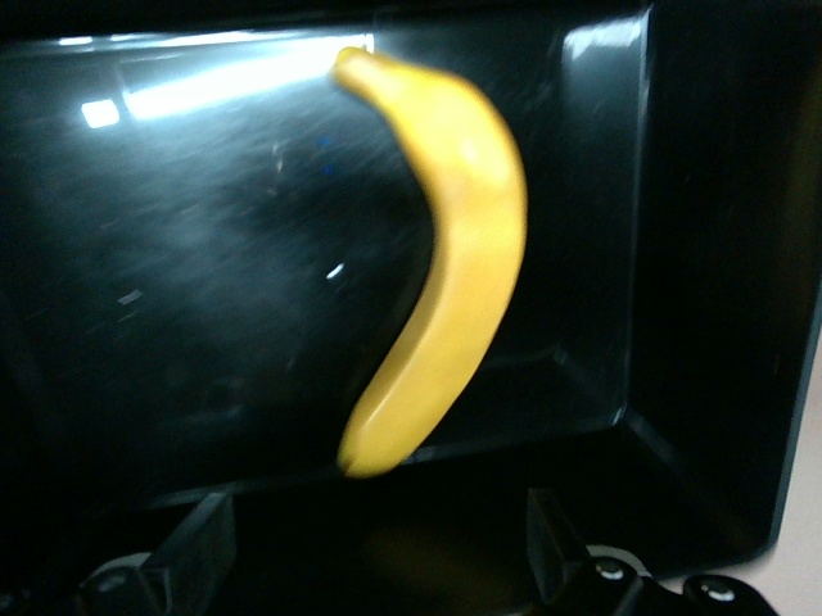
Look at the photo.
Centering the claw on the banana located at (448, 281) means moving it 2.5 centimetres to the right and 7.1 centimetres up.
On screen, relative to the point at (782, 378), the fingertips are lower.
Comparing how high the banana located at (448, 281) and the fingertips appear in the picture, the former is higher.
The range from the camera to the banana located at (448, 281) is 21.2 centimetres.
